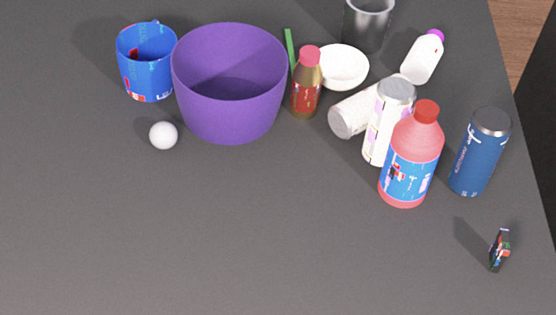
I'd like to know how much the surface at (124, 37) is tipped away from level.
Roughly 89 degrees
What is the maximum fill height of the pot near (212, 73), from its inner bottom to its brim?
Roughly 97 mm
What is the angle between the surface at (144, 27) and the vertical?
Roughly 0 degrees
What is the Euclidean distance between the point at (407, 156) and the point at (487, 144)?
Roughly 104 mm
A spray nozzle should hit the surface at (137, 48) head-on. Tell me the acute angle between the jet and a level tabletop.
Roughly 4 degrees
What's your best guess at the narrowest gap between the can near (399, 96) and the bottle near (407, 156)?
Roughly 6 mm
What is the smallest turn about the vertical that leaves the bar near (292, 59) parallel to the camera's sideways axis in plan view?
Roughly 84 degrees
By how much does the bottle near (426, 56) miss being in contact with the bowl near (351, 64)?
Roughly 55 mm
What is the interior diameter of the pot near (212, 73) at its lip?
Roughly 161 mm
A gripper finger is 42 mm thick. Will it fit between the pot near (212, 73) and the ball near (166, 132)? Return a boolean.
False
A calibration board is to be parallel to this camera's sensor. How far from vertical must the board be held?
Roughly 49 degrees
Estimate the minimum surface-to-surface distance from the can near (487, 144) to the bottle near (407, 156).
Roughly 34 mm
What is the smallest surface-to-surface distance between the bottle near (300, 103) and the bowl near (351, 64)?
Roughly 21 mm
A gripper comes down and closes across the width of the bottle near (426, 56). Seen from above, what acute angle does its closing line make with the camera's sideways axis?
Roughly 23 degrees
